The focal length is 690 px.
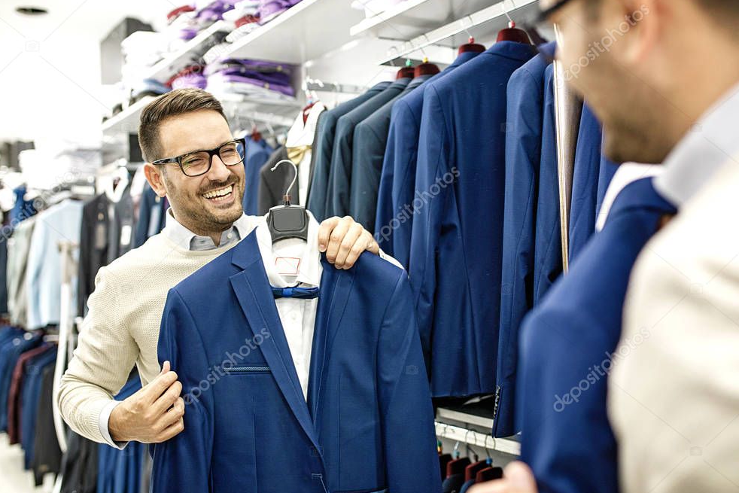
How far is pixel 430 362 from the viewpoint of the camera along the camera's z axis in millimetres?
2074

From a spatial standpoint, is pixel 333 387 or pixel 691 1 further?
pixel 333 387

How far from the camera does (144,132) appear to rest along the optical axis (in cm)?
191

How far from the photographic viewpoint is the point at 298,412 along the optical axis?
143 centimetres

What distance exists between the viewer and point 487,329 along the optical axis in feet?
6.76

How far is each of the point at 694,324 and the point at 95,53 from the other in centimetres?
649

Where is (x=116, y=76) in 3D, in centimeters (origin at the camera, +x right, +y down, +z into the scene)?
(-210, -141, 578)

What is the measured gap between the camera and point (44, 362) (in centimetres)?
478

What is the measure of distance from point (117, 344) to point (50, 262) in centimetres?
331

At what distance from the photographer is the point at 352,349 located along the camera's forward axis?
1511 millimetres

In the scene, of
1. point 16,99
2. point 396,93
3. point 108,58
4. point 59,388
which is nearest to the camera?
point 59,388

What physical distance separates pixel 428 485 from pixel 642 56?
1155 mm

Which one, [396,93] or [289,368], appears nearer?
[289,368]

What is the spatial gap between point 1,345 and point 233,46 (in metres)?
3.87

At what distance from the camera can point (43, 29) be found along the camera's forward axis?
18.2ft

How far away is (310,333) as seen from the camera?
5.17ft

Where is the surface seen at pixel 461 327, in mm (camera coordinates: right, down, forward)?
(274, 240, 2065)

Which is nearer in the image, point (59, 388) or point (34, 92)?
point (59, 388)

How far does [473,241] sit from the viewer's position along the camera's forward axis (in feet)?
6.84

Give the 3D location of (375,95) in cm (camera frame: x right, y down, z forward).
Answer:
(2, -56, 257)

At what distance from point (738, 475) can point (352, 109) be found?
222 cm

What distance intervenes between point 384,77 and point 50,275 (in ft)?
9.34

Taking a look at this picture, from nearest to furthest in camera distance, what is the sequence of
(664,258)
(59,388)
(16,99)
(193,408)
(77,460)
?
(664,258) → (193,408) → (59,388) → (77,460) → (16,99)
